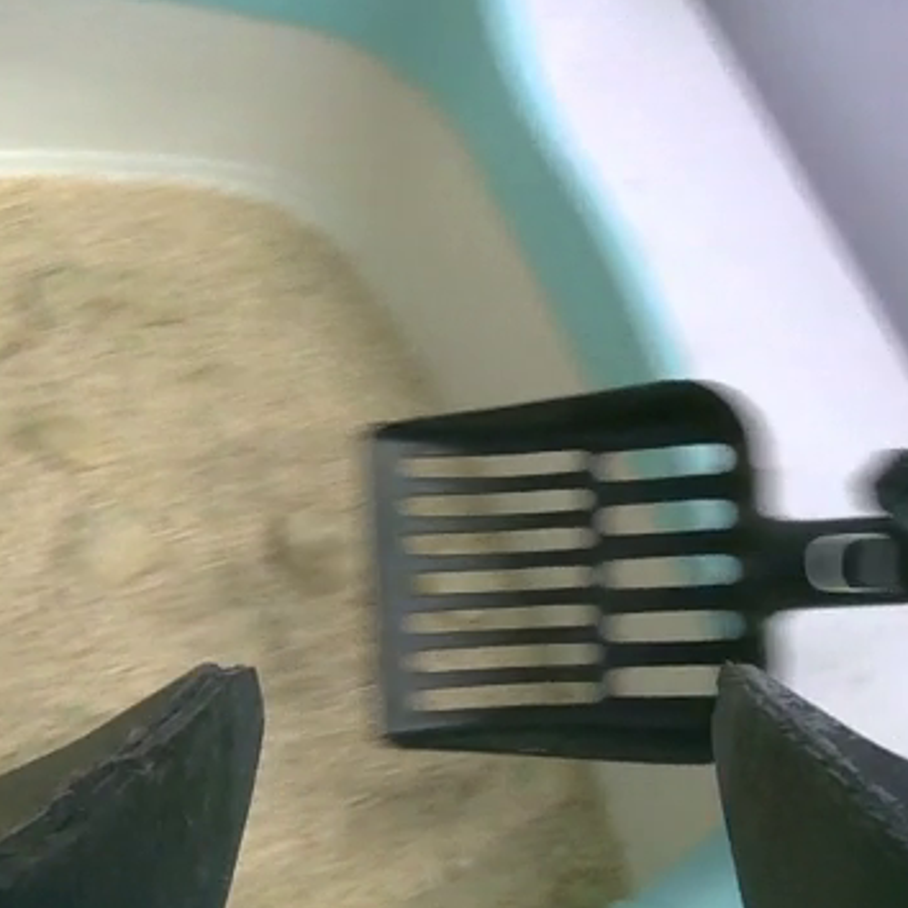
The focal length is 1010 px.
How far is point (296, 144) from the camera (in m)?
0.478
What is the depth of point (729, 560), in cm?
26.5
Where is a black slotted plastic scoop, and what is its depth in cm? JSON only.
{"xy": [578, 555], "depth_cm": 29.2}
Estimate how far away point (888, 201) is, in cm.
71.9
